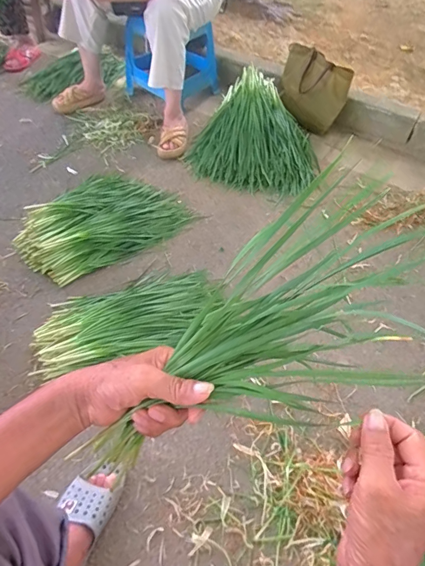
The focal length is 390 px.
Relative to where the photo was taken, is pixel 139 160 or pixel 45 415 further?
pixel 139 160

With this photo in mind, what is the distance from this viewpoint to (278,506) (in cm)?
79.4

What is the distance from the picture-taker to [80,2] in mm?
1325

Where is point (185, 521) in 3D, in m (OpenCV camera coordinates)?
(-0.055, 0.476, 0.779)

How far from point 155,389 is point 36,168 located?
1.349 metres

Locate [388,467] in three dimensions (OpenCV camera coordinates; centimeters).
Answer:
(13.6, 14.3, 30.2)

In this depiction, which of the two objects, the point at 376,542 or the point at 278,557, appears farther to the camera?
the point at 278,557

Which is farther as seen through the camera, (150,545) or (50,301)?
(50,301)

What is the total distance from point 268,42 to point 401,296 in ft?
5.324

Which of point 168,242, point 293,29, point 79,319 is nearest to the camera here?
point 79,319

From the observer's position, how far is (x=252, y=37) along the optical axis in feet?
6.824

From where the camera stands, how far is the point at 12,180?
138.6 centimetres

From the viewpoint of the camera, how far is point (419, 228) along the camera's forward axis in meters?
1.297

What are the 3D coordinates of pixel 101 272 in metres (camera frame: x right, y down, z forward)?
(-0.327, -0.031, 1.149)

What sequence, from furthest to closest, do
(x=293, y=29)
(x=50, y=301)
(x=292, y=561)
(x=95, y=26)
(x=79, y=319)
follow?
1. (x=293, y=29)
2. (x=95, y=26)
3. (x=50, y=301)
4. (x=79, y=319)
5. (x=292, y=561)

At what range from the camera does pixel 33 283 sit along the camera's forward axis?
3.643 feet

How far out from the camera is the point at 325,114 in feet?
4.994

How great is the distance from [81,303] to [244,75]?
40.86 inches

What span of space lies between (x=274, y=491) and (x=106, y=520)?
0.339 m

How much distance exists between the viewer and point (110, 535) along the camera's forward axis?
763mm

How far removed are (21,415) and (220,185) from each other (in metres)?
1.171

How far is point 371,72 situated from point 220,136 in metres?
1.025

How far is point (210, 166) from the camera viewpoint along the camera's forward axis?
4.641ft
